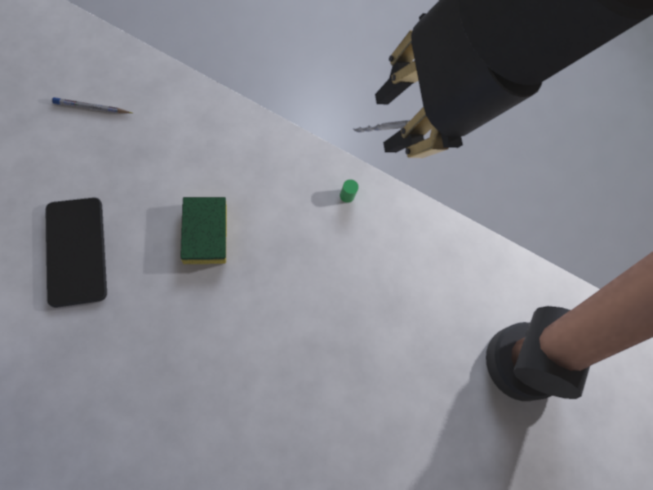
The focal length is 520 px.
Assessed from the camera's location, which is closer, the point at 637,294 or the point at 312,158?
the point at 637,294

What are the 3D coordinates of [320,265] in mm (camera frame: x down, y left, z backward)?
(28, 8, -710)

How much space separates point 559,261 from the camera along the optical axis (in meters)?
1.479

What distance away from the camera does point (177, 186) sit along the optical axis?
2.371 ft

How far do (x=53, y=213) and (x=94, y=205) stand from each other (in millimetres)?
50

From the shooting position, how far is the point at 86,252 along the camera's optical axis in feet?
2.179

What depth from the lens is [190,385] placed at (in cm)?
63.2

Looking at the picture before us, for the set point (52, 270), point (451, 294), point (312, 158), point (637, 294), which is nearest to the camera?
point (637, 294)

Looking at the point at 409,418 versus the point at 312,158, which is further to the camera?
the point at 312,158

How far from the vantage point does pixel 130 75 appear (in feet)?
2.545

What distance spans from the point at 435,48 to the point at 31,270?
0.573 metres

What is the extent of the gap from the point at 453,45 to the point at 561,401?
557 mm

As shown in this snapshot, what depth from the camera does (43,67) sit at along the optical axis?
0.761 meters

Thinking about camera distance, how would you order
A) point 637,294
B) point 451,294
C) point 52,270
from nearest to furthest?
point 637,294 → point 52,270 → point 451,294

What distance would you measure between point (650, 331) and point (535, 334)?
184 mm

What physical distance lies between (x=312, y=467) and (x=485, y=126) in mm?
1282

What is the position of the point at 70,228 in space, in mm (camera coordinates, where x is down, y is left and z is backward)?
(-22, 329, -673)

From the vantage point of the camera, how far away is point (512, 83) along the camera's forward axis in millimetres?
282

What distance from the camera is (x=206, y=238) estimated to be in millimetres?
676

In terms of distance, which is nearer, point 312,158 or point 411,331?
point 411,331

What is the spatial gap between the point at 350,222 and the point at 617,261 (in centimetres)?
111.3

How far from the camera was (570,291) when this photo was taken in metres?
0.749

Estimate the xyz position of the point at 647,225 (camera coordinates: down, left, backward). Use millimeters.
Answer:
(-57, -961, -1564)
